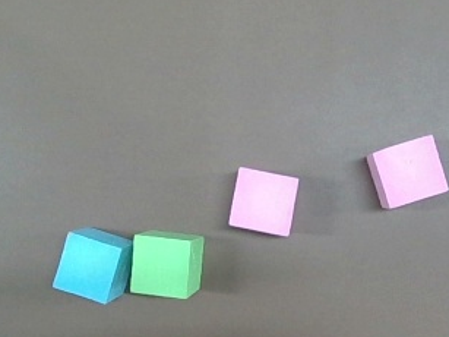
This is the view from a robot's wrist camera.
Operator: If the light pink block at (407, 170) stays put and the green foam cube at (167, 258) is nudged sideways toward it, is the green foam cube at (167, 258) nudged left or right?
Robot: right
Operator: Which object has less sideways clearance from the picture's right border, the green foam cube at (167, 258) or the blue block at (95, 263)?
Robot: the green foam cube
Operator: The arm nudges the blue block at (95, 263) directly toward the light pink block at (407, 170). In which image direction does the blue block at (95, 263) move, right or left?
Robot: right
